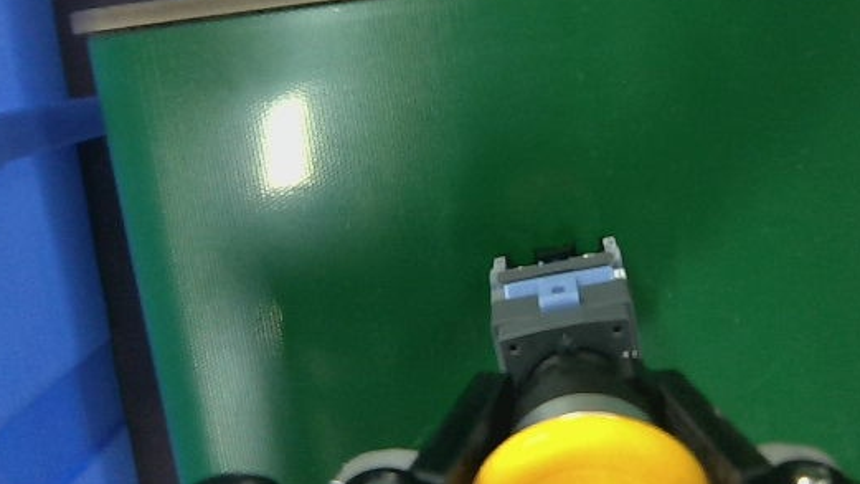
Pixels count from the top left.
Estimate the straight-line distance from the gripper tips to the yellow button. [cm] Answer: 4.5 cm
